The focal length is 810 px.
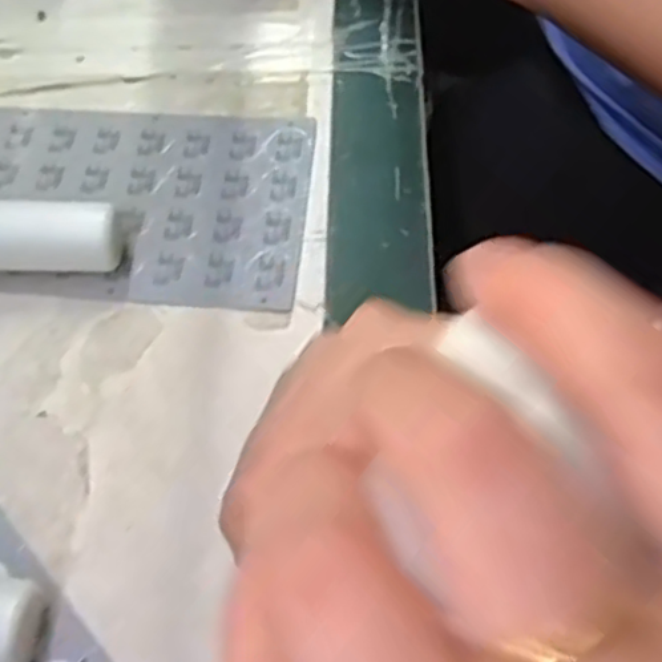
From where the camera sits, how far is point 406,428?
0.337 ft

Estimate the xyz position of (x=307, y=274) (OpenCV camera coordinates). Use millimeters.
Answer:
(-11, -28, 386)

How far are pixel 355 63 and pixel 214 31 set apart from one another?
0.283ft

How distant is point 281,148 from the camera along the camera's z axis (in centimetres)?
41.5

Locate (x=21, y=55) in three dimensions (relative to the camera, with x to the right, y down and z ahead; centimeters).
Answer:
(-18.1, -16.1, 45.2)

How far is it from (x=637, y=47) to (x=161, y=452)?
31.0 centimetres

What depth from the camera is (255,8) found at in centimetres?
45.5

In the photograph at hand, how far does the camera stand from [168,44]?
0.45m

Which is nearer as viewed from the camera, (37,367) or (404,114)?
(37,367)

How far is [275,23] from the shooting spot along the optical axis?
0.45 m

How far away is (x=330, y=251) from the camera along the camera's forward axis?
39.1 cm

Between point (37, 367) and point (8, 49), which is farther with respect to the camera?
point (8, 49)

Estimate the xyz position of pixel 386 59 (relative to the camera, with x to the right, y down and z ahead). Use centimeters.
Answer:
(3.1, -15.3, 43.8)

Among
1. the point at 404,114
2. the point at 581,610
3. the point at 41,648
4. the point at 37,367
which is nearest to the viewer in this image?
the point at 581,610

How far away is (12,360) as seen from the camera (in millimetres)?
376

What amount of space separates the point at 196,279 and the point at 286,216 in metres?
0.06

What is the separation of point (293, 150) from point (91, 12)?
0.545 ft

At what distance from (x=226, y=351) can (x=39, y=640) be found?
0.13 meters

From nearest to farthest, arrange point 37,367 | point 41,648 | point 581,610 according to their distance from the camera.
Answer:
1. point 581,610
2. point 41,648
3. point 37,367

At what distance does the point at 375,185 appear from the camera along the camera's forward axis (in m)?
0.41

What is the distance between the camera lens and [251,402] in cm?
36.2
